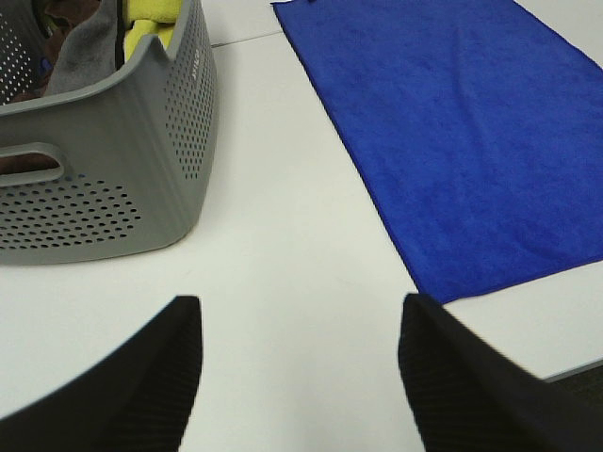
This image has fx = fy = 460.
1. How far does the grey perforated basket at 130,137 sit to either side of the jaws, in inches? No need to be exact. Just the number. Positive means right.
-5
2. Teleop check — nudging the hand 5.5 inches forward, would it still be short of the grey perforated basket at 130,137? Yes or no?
yes
